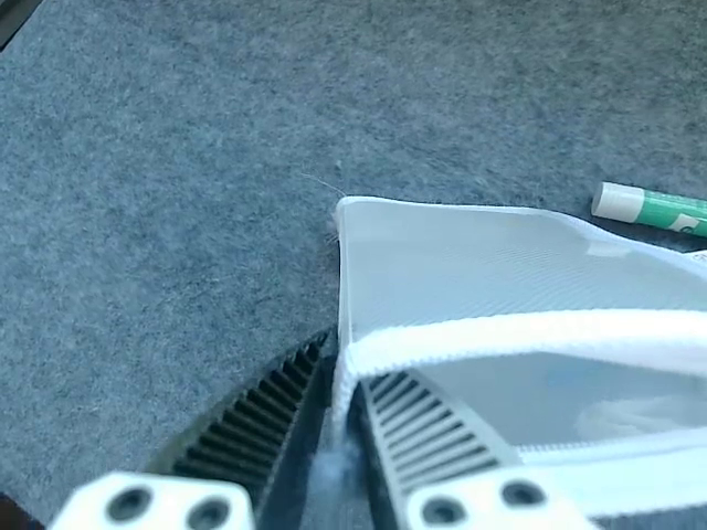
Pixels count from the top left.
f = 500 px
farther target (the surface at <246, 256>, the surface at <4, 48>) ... the surface at <4, 48>
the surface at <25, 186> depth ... 35.6 cm
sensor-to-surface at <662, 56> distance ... 32.9 cm
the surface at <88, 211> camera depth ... 34.3 cm
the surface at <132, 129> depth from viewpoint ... 36.0 cm
